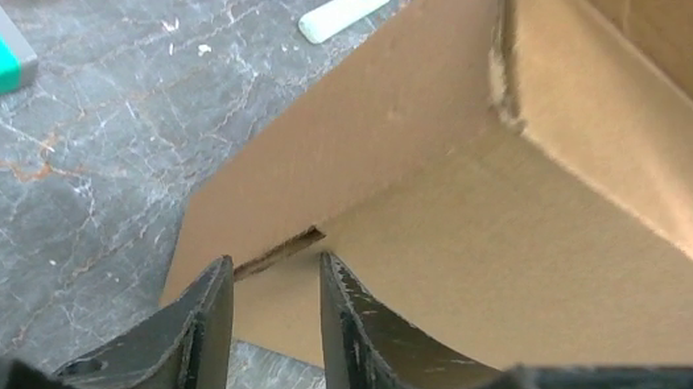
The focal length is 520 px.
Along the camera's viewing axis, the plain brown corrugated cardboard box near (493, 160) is 10 cm out.
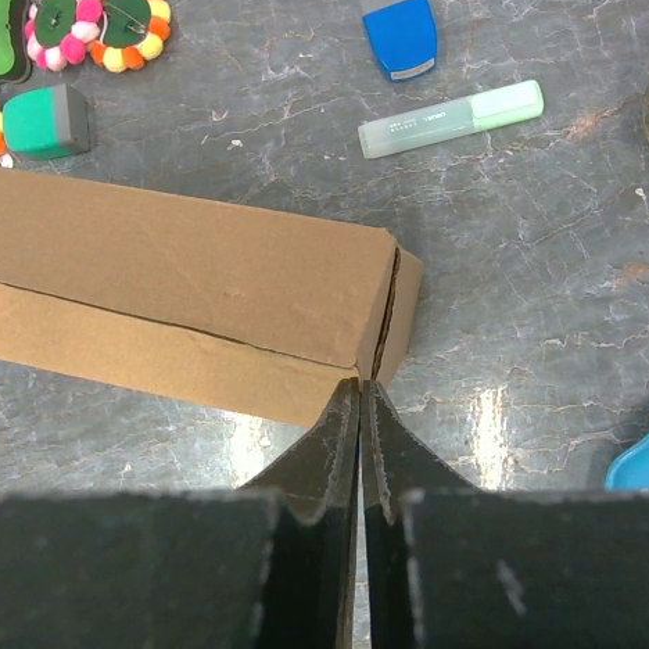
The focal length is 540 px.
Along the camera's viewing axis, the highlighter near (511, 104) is 33 cm out.
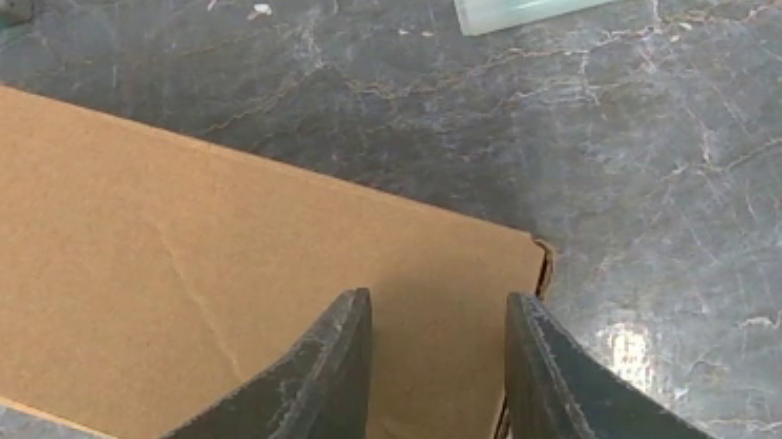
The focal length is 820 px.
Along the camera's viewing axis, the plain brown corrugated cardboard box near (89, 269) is 17 cm out.
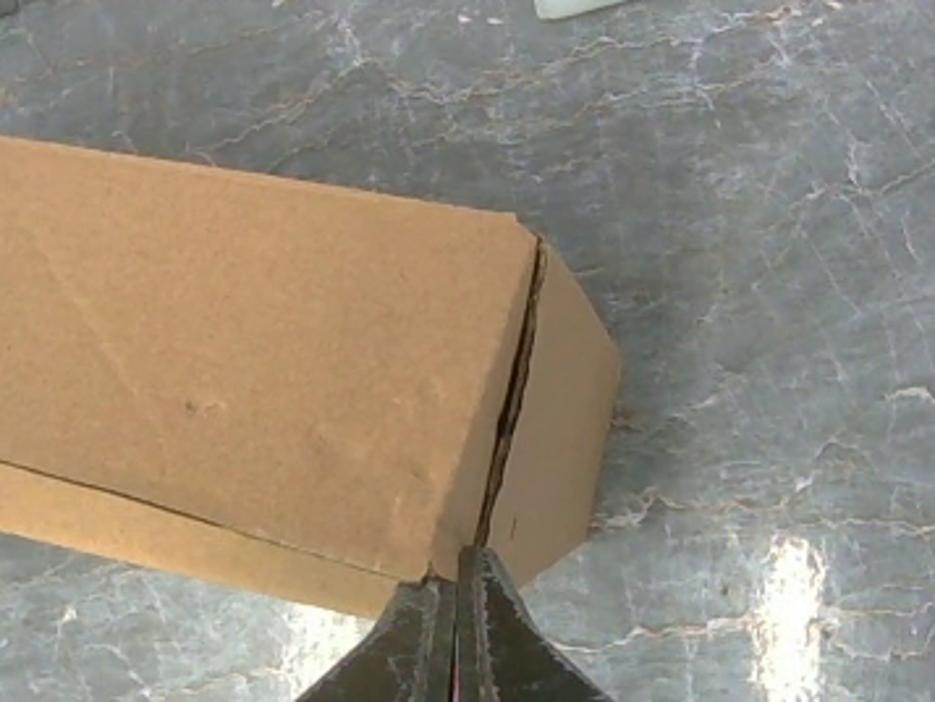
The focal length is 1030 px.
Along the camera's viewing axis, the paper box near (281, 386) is 15 cm out.
